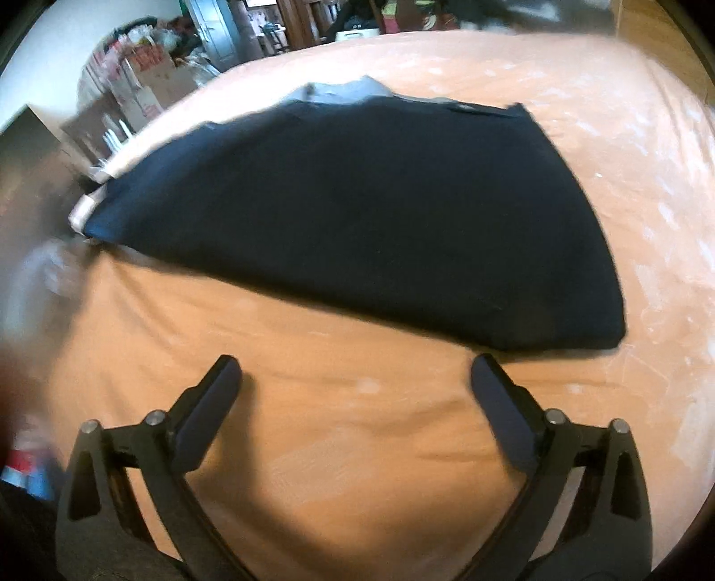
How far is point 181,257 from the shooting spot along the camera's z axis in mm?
164

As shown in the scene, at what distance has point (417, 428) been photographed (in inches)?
3.40

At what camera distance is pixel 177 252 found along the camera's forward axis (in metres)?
0.165

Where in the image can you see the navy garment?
[358,215]

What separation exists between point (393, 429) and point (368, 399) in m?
0.015

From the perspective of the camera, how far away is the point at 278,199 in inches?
6.22

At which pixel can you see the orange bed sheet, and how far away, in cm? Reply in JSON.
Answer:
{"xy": [313, 447], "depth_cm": 8.9}

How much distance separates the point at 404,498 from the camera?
0.075 meters

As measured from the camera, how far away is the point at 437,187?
13.7 centimetres

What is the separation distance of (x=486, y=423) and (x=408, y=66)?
1.798ft

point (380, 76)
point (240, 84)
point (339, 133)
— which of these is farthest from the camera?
point (240, 84)

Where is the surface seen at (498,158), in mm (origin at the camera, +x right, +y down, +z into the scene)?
(95, -83, 143)

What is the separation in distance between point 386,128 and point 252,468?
22.6cm

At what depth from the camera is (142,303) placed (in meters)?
0.161

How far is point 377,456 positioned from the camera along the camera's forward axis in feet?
0.274

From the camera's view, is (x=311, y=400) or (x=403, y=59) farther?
(x=403, y=59)

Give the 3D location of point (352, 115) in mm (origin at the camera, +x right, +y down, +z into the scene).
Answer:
(1, -150, 205)

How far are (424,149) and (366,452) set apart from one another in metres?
0.171

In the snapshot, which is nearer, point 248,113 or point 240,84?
point 248,113
